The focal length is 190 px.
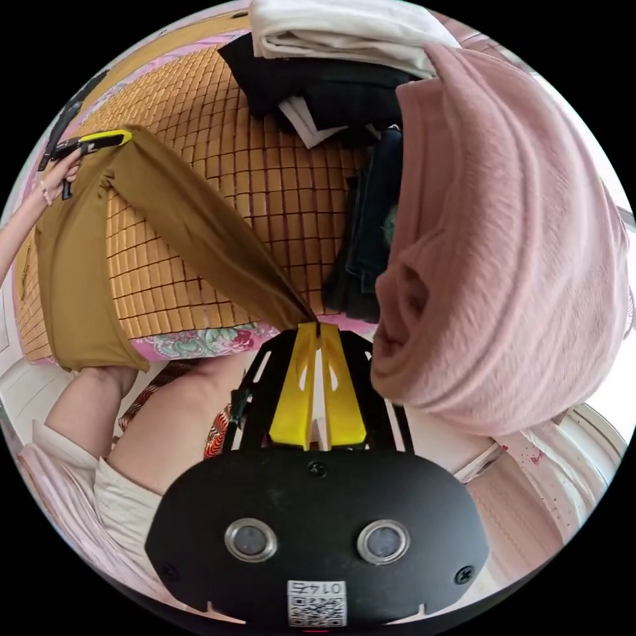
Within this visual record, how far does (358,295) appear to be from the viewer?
9.28 inches

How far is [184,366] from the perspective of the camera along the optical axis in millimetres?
510

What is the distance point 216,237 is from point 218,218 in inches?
1.03

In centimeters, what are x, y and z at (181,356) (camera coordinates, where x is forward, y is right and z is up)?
(28.2, -24.8, -5.7)

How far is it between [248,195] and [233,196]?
22 millimetres

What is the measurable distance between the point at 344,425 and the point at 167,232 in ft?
1.01

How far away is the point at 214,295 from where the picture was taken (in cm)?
24.2

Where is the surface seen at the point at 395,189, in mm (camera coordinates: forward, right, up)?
(155, 80, 141)

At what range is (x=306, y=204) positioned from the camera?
22.9 centimetres

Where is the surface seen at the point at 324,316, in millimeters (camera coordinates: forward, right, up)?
(279, 9, 13)

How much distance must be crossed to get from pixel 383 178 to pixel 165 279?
1.037 feet

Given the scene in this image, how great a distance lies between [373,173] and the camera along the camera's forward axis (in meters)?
0.16

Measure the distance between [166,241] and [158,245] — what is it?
19mm

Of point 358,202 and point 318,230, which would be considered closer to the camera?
point 358,202

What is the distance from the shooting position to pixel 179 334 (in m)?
0.25

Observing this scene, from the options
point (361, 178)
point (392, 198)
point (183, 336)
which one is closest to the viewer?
point (392, 198)

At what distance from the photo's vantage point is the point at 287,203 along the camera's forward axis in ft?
0.74

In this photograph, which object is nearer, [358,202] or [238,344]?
[358,202]

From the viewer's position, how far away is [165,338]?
0.25 meters

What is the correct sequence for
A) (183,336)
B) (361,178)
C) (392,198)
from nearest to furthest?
(392,198), (361,178), (183,336)

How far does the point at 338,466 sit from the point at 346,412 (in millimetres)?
23

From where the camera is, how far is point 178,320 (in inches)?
9.42
